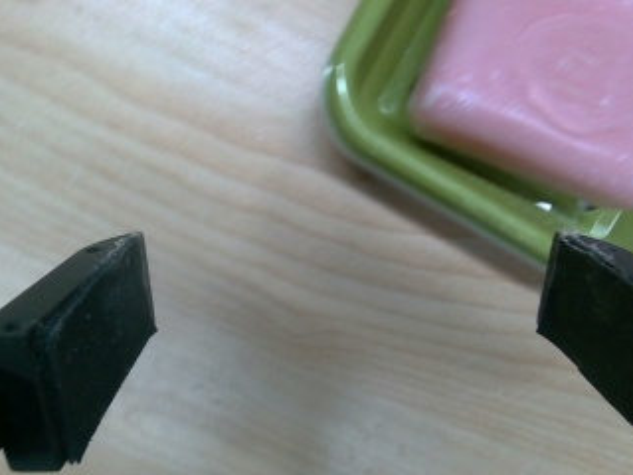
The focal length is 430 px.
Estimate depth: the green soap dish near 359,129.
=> 0.114m from the camera.
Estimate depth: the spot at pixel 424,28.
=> 0.138m from the camera.
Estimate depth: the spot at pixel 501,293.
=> 0.153m from the camera.
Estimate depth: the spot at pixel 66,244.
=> 0.154m from the camera.
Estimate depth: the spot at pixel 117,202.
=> 0.152m from the camera.
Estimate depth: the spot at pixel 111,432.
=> 0.162m from the camera.
